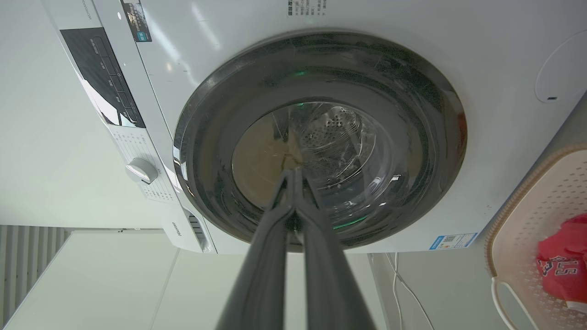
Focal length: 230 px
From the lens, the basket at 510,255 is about 42.1 cm away.
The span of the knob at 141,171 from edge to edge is 5.8 cm.
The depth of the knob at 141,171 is 46.4 cm.
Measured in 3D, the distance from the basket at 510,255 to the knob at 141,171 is 75.5 cm.
